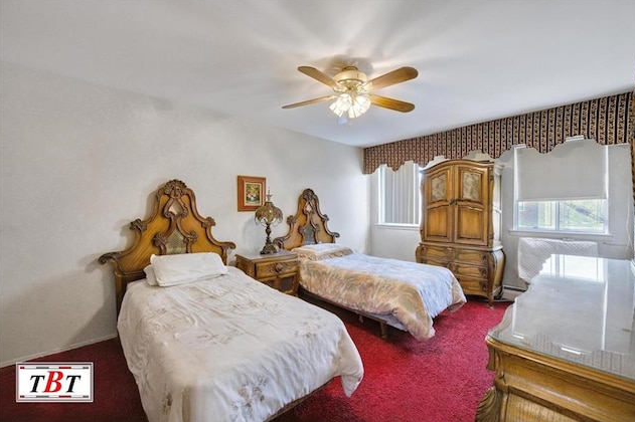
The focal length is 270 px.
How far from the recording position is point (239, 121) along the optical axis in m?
3.50

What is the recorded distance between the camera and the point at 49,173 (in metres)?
2.34

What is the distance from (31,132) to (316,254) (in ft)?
9.84

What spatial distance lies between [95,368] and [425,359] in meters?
2.76

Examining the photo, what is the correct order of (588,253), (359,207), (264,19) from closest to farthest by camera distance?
(264,19) → (588,253) → (359,207)

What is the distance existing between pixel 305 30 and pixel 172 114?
6.39 ft

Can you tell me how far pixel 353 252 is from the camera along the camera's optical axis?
4120mm

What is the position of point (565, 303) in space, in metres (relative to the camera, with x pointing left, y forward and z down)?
(-1.16, 1.27, 0.43)

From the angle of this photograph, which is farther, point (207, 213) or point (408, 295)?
point (207, 213)

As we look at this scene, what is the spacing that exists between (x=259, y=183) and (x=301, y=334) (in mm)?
2494

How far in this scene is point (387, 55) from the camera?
1.99 metres

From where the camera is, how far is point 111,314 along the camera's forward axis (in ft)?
8.68

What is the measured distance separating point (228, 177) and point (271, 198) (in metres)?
0.68

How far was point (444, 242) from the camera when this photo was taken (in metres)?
4.03

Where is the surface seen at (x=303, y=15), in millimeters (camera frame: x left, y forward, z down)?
(82, 1590, -1143)

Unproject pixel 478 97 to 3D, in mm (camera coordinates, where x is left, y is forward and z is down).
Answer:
(-1651, 2790, -1161)

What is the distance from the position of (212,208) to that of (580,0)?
3.45m

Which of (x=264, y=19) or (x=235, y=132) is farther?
(x=235, y=132)

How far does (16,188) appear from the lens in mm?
2203

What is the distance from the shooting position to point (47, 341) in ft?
7.73

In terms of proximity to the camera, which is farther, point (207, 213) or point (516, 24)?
point (207, 213)

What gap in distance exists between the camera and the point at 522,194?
3.75 metres

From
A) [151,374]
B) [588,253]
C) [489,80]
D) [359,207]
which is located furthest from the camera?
[359,207]
